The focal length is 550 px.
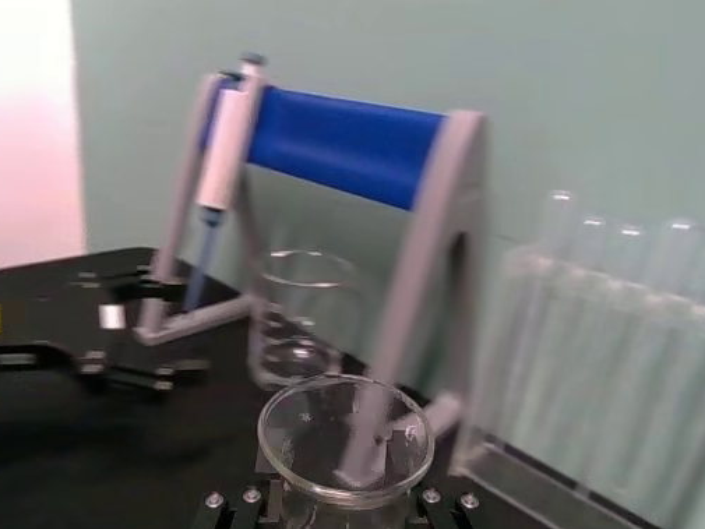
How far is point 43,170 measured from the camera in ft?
3.115

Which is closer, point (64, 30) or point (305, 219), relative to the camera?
point (305, 219)

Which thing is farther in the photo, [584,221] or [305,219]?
[305,219]

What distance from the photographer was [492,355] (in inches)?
16.09

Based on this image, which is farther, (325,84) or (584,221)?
(325,84)

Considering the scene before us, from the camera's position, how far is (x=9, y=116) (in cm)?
87.9

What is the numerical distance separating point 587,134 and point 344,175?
176 millimetres

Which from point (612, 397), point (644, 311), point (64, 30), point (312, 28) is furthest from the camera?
point (64, 30)

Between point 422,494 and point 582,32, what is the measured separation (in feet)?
1.178

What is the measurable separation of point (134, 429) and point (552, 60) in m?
0.430

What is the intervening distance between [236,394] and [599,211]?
1.111 ft

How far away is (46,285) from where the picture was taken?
671 mm

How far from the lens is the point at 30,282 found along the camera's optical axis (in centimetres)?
67.8

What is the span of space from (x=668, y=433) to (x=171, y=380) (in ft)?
1.136

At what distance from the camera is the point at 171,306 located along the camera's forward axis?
0.624 meters

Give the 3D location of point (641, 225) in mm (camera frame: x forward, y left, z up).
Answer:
(391, -197, 27)

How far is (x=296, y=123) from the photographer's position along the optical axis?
0.455 metres

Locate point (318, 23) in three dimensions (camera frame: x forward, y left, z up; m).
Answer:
(0.551, 0.034, 0.240)

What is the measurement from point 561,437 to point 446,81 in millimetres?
308

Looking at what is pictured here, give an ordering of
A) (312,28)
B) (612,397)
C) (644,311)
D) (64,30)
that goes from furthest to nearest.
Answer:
(64,30)
(312,28)
(612,397)
(644,311)

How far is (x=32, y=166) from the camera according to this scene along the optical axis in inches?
36.71

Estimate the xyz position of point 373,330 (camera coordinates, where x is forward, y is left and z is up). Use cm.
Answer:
(58.5, -2.1, -7.0)

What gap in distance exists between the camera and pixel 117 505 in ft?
1.186
